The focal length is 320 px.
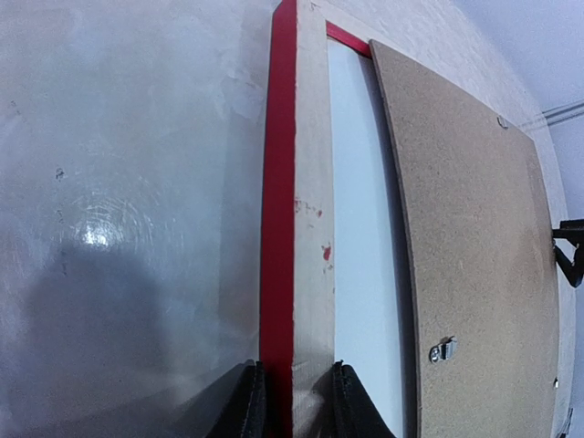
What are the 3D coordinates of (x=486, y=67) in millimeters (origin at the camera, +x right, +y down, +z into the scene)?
(243, -190, 322)

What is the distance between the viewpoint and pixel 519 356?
0.639 feet

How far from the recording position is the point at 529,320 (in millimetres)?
214

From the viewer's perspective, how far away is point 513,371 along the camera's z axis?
185mm

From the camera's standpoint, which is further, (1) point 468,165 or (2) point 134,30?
(1) point 468,165

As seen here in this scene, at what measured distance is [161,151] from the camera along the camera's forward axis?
9.2 cm

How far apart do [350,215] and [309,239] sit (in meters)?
0.04

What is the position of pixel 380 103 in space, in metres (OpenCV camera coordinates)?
(0.045, -0.059, 0.153)

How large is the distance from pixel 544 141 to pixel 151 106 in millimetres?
664

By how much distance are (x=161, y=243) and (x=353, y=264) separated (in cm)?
7.0

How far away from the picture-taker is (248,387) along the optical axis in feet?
0.25

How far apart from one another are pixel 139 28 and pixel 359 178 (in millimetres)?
105

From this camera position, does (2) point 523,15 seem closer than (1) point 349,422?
No

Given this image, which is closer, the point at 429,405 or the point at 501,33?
the point at 429,405

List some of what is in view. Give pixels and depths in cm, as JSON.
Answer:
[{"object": "board", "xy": [465, 228], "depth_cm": 16.5}]

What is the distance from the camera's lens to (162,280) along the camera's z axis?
8.5 centimetres

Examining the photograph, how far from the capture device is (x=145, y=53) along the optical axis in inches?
3.64

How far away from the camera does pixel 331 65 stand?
0.14 m
